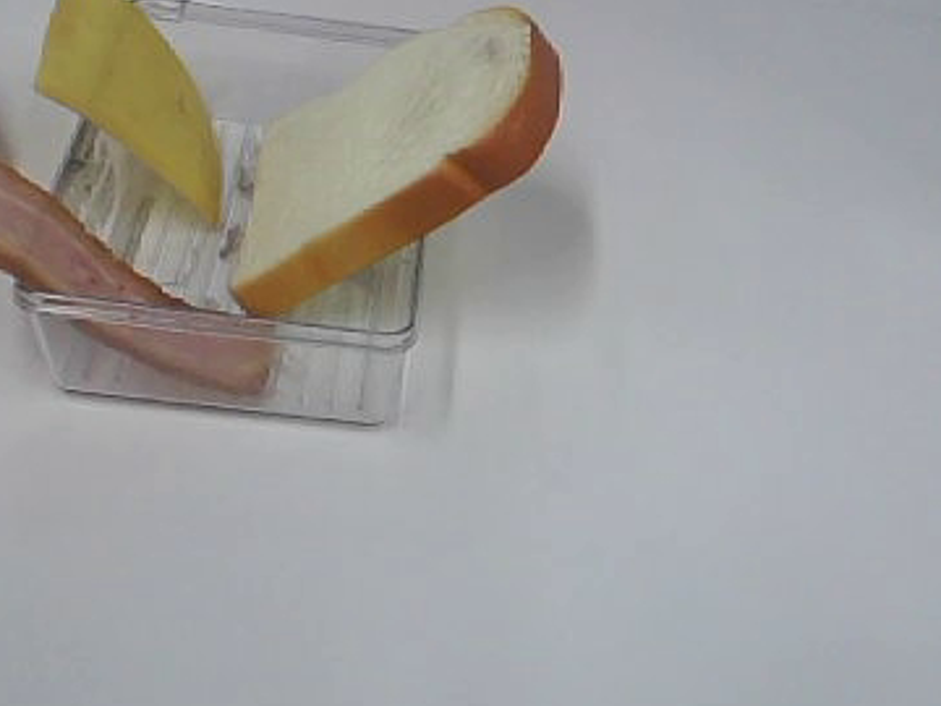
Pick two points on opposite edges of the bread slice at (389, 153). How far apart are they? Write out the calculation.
Actual size ~ 13.1 cm
Edges: (240, 244), (555, 53)
Size in pixels = sqrt((555 - 240)**2 + (244 - 53)**2) = 368 px
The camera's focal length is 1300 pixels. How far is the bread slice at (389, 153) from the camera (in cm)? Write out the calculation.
Distance = focal length * actual size / size in pixels = 1300 * 13.1 / 368 = 46.3 cm
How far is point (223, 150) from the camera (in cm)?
55.1
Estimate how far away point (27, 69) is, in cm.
57.4
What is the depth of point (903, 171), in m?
0.58
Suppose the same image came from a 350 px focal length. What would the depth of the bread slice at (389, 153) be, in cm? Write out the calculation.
Distance = focal length * actual size / size in pixels = 350 * 13.1 / 368 = 12.5 cm
